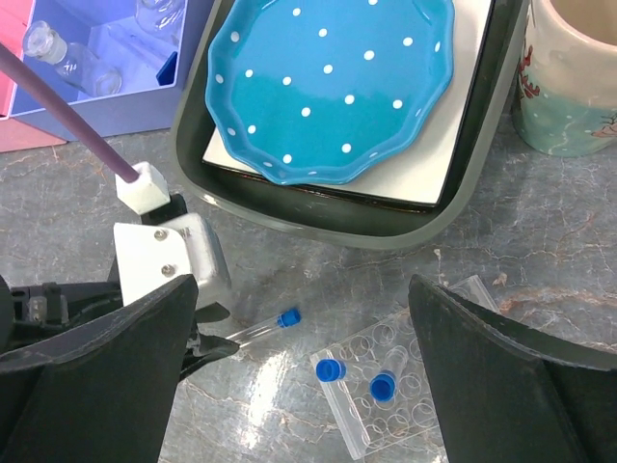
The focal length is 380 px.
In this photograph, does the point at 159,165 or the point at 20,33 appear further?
the point at 20,33

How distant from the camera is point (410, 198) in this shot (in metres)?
0.269

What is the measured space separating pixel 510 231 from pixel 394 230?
8.4 centimetres

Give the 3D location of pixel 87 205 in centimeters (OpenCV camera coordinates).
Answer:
(-25.8, -3.1, 44.0)

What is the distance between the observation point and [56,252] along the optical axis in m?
0.444

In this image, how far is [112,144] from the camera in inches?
17.47

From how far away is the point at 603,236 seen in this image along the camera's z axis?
0.839ft

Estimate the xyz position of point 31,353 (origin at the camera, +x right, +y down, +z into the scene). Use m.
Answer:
(-0.056, 0.025, 0.076)

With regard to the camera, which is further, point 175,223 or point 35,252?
point 35,252

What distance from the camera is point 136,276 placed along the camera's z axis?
16.9 cm

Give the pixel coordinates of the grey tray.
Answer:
(387, 237)

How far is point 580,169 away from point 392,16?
17.7 cm

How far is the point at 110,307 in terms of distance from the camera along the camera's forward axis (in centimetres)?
21.9

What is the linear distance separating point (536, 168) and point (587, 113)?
8.0 cm

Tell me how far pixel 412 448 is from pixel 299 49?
1.049 ft

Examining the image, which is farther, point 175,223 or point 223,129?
point 223,129

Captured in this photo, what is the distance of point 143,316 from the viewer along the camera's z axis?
0.332ft

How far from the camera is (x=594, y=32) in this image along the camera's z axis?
0.798 ft
